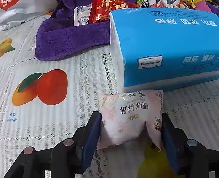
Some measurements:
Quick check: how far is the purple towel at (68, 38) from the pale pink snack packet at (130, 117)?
Close to 12.5 centimeters.
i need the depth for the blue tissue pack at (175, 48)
9.5 centimeters, roughly.
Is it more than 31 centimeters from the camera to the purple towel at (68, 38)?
No
